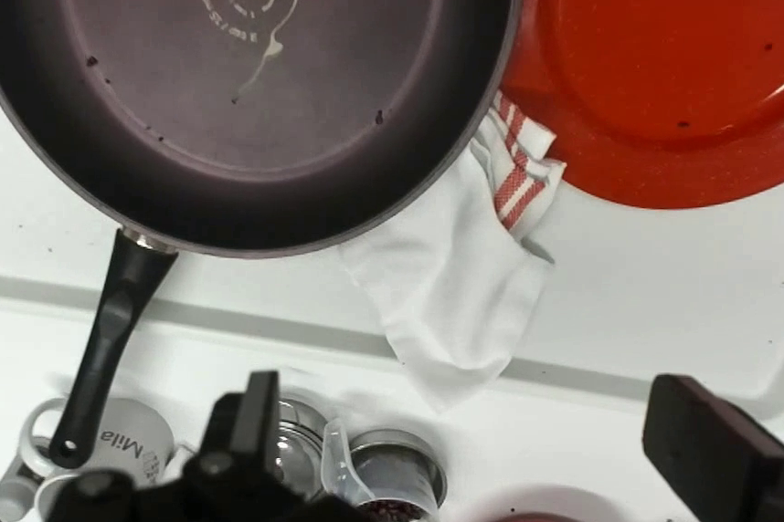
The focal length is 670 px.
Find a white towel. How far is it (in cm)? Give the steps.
Position in the image: (440, 266)
Endpoints: (388, 340), (562, 174)
Span in the image = sqrt((562 - 388)^2 + (340 - 174)^2) = 240 px
Actual span: about 17.0 cm
Distance = focal length * actual span / span in the image = 670 * 17.0 / 240 = 47.5 cm
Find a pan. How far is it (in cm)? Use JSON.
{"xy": [249, 118], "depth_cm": 45.1}
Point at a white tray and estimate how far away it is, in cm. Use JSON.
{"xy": [713, 294], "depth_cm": 48.7}
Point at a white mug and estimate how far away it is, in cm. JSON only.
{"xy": [136, 440], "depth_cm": 54.6}
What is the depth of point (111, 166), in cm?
44.4
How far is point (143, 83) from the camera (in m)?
0.446
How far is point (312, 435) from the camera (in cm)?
56.1
